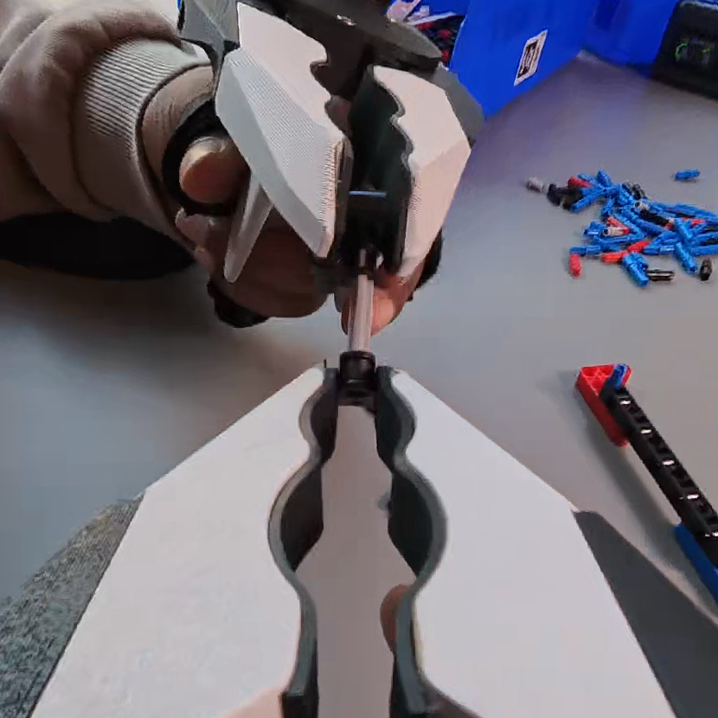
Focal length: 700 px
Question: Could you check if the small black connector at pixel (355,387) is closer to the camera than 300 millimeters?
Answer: yes

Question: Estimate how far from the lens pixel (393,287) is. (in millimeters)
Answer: 197 millimeters

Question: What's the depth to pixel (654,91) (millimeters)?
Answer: 595 millimeters

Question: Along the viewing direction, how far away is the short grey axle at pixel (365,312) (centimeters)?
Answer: 14.4 centimeters

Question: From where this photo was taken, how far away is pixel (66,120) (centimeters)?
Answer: 28.7 centimeters

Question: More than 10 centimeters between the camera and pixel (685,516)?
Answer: yes

